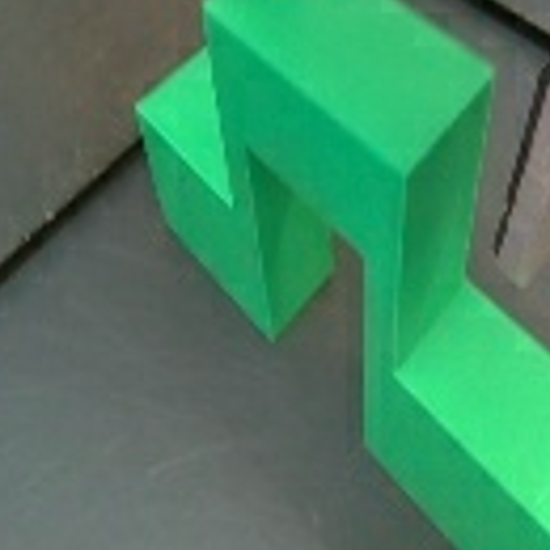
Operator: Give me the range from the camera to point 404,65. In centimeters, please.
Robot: about 13.7 cm
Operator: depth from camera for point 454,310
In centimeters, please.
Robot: about 17.4 cm
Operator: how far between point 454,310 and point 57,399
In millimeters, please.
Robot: about 132 mm
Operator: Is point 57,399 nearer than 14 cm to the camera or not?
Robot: no
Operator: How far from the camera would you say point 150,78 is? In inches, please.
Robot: about 10.5 in
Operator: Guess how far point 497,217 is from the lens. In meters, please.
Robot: about 0.241 m
